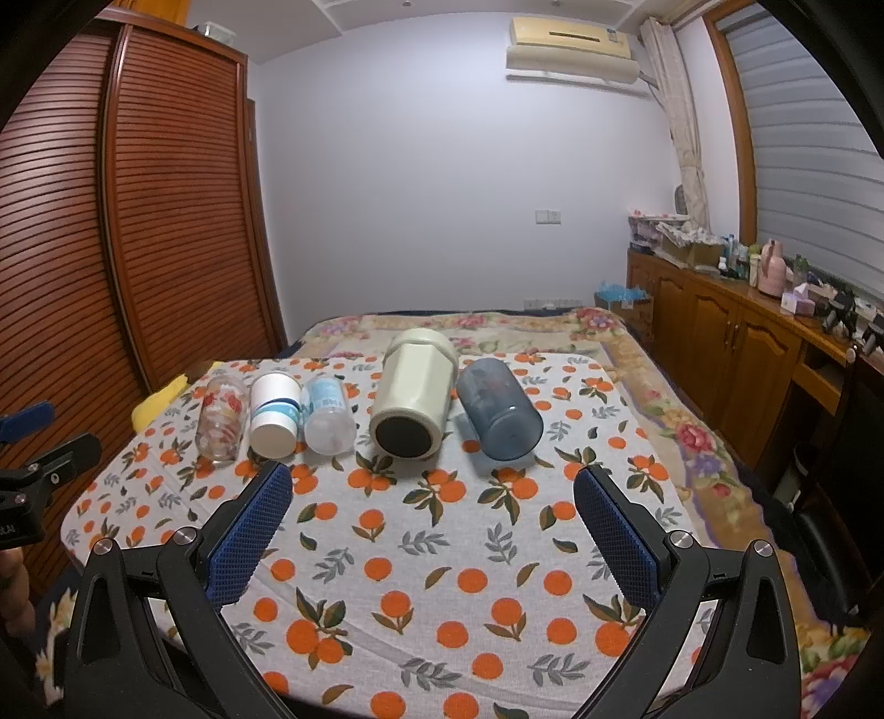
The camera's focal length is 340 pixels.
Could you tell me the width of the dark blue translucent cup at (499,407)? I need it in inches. Approximately 2.3 inches.
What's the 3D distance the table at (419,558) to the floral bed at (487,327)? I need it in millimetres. roughly 1223 millimetres
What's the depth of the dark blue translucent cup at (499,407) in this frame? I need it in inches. Its depth is about 11.8 inches.
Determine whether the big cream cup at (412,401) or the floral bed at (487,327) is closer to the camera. The big cream cup is in front.
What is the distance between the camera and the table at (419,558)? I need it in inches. About 8.9 inches from the camera.
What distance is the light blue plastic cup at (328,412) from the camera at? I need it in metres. Maybe 0.319 metres.
